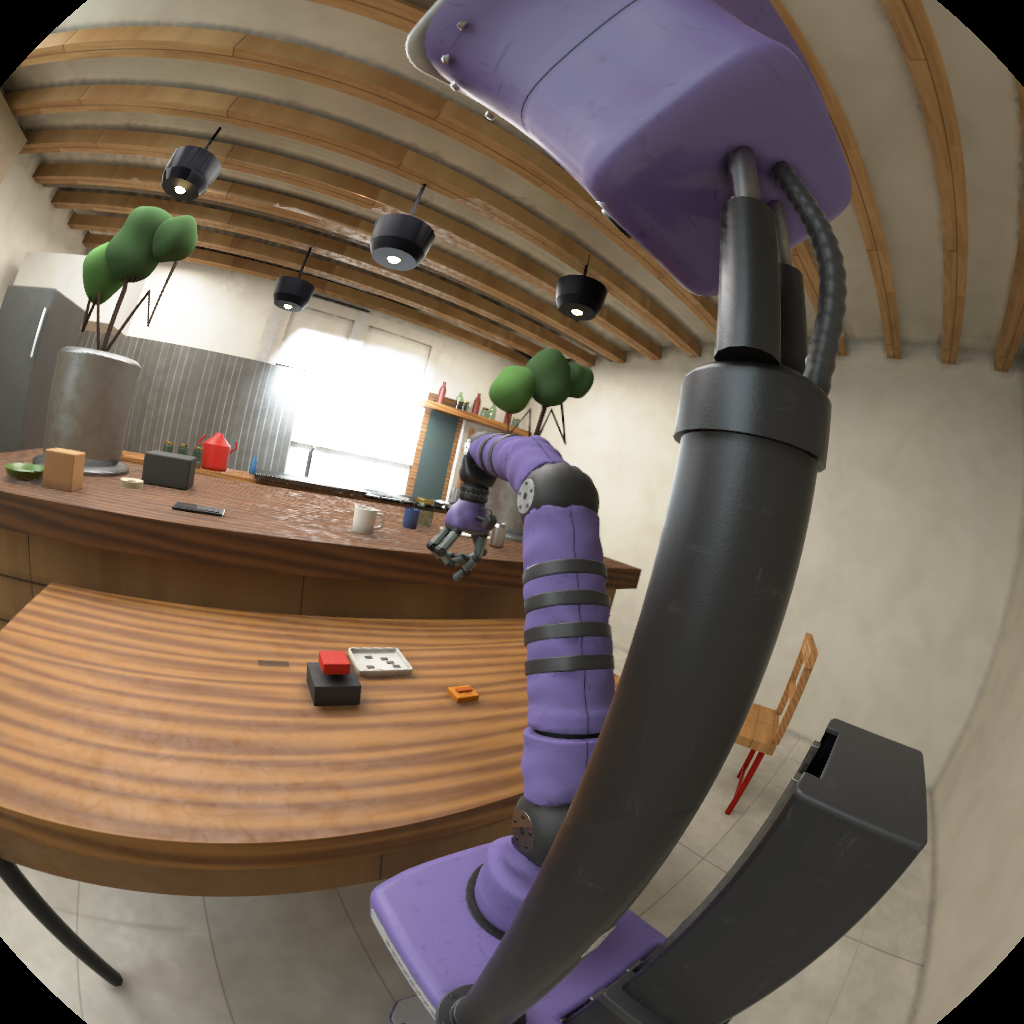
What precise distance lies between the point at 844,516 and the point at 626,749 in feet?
10.646

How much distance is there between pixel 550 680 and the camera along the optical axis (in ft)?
1.173

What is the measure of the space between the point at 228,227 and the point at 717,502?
12.944 feet

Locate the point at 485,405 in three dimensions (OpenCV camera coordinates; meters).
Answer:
(-0.350, -1.407, 5.167)

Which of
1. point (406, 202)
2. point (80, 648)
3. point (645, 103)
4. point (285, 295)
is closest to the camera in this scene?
point (645, 103)

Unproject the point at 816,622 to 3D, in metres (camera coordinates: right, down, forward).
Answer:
(2.287, 0.830, 2.327)

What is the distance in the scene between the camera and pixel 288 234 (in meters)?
2.422

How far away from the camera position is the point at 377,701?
76.5cm

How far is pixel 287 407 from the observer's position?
3.653 m

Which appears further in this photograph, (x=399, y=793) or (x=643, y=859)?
(x=399, y=793)

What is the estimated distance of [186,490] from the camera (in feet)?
4.053

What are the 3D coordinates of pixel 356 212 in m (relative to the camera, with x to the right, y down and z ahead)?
(-1.185, -2.281, 2.298)

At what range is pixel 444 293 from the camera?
3.373m

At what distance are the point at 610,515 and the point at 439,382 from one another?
2603mm

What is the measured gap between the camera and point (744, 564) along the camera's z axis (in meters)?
0.102

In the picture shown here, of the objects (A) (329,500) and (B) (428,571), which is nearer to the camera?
(B) (428,571)

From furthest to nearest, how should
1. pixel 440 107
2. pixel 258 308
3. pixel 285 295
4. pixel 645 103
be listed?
1. pixel 258 308
2. pixel 285 295
3. pixel 440 107
4. pixel 645 103

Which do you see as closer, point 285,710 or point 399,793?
point 399,793

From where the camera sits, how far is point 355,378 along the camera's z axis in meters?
4.074

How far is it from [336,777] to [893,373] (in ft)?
12.459

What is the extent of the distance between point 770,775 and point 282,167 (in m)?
4.861

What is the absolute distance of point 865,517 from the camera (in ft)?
6.968

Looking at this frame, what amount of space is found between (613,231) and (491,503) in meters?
1.815
